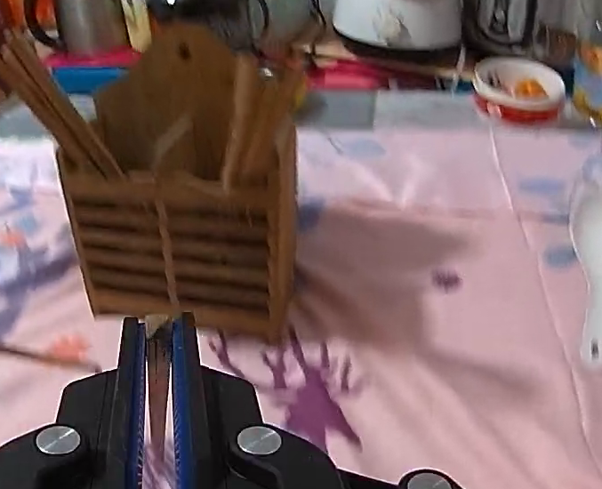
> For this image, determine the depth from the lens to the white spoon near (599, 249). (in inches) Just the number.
16.5
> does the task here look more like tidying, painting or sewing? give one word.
tidying
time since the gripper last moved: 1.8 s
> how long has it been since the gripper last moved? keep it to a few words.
1.8 s
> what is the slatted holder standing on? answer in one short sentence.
it's standing on a pink patterned tablecloth.
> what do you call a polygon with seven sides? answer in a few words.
a heptagon
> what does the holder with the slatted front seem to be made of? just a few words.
brown wood
